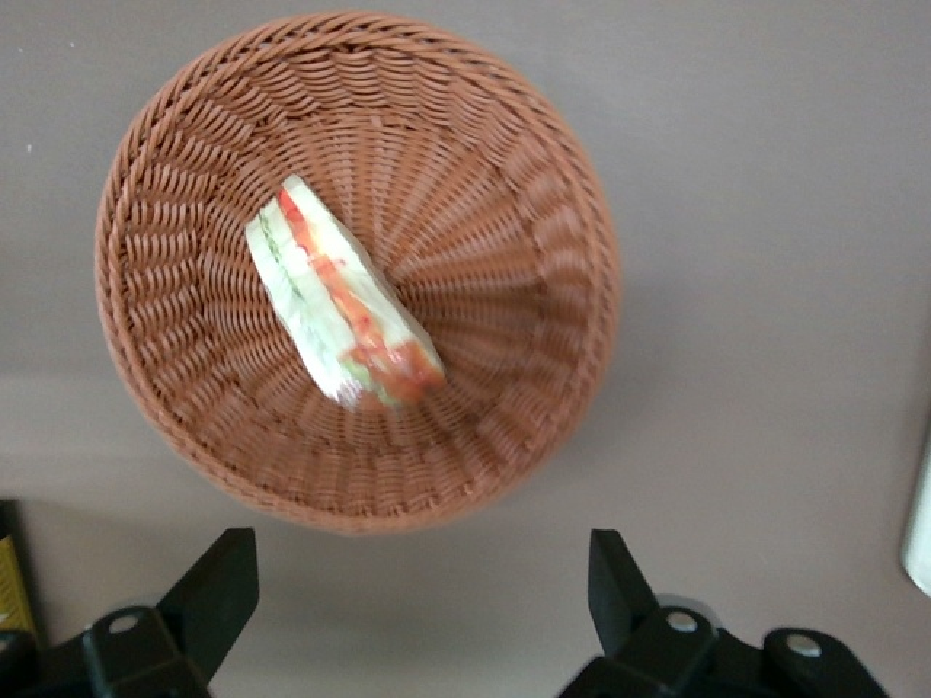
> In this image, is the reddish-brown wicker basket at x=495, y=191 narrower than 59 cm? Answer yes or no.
Yes
